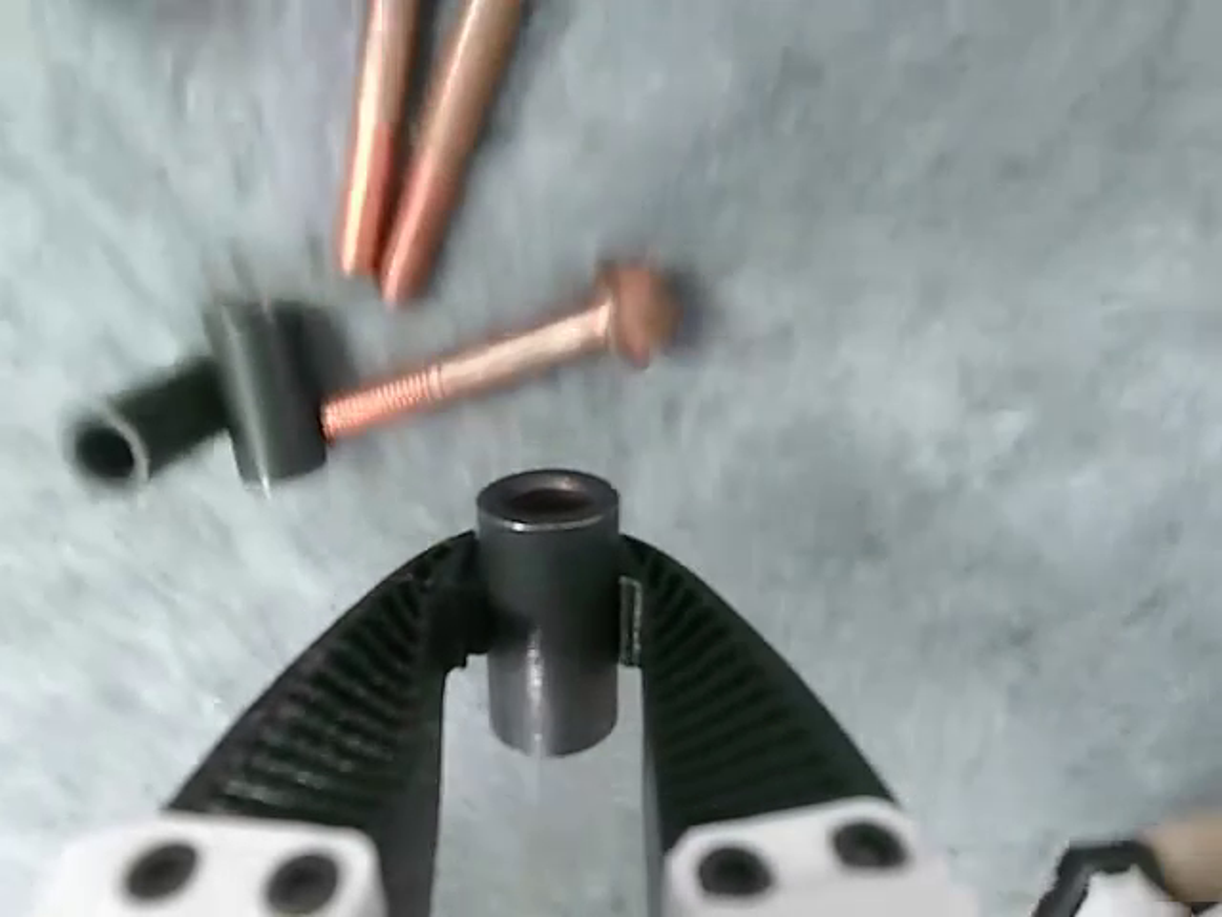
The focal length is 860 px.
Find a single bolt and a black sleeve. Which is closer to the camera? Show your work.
Single bolt: pixel (495, 358), depth ≈ 15.7 cm
Black sleeve: pixel (550, 614), depth ≈ 12.2 cm
Compare the depths: 12.2 < 15.7
Closer to the camera: black sleeve
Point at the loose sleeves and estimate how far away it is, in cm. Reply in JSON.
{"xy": [260, 394], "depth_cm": 15.9}
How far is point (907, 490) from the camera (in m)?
0.164
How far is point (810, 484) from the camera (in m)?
0.166
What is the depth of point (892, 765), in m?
0.189
